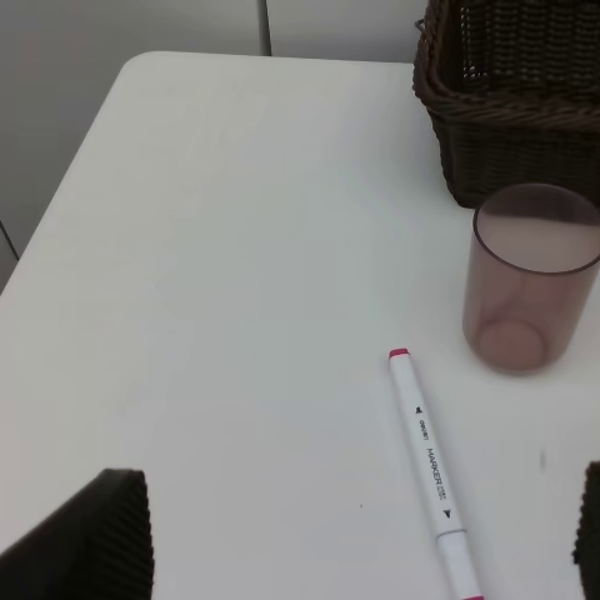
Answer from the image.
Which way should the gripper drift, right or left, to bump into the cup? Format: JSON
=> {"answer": "right"}
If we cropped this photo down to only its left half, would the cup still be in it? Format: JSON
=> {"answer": "no"}
